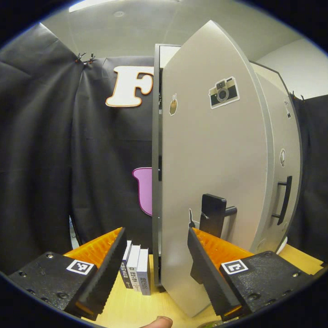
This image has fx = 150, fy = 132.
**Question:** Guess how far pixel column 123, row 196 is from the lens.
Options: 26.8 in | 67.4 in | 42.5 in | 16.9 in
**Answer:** 26.8 in

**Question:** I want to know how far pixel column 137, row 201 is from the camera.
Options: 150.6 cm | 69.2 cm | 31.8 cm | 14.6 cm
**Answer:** 69.2 cm

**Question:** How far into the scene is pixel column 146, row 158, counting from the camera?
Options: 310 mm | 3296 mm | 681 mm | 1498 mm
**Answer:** 681 mm

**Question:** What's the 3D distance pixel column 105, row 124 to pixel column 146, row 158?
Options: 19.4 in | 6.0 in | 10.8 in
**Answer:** 10.8 in

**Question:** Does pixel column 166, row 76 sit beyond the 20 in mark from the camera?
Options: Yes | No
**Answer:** No

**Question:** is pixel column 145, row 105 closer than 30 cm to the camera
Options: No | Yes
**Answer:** No

